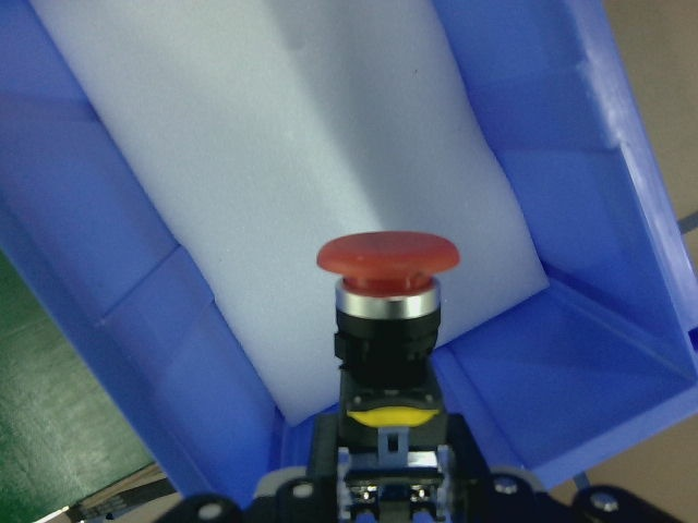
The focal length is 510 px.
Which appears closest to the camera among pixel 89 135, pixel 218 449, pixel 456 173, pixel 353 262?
pixel 353 262

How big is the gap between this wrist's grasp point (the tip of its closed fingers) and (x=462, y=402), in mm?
100

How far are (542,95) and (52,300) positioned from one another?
0.628 ft

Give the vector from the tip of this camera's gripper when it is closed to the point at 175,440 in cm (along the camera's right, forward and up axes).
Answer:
(-7.4, 1.9, -0.6)

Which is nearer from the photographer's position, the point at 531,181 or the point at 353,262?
the point at 353,262

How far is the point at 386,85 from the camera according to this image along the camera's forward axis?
0.857 feet

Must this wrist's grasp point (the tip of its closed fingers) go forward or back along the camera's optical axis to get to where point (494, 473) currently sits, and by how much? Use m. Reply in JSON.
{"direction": "back", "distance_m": 0.041}

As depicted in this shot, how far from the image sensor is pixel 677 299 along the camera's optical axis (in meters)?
0.188

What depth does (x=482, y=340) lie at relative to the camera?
0.933ft

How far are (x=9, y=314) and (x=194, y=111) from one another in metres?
0.129

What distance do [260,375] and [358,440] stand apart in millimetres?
165

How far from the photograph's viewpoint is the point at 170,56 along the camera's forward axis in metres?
0.249

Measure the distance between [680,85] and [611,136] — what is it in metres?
0.174

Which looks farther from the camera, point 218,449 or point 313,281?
point 313,281

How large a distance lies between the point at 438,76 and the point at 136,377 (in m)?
0.201

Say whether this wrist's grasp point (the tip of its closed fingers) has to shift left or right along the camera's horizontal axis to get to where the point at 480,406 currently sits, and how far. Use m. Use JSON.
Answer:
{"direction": "right", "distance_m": 0.050}

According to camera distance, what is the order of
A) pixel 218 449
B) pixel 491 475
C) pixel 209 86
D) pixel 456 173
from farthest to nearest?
pixel 456 173, pixel 209 86, pixel 218 449, pixel 491 475

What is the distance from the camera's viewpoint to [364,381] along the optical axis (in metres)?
0.140

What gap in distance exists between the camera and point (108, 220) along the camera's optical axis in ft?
0.688

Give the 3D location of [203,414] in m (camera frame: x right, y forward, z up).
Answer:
(-0.060, 0.205, -0.062)

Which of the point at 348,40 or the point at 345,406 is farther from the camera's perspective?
the point at 348,40

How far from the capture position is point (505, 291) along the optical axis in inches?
11.51

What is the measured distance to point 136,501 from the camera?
26.2 cm

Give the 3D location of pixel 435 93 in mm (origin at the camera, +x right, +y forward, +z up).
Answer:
(44, 264, 88)

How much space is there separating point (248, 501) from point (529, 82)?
0.205 metres

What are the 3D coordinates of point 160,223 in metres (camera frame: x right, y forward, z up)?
(-0.098, 0.260, 0.019)

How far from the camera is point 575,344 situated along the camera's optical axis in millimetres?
247
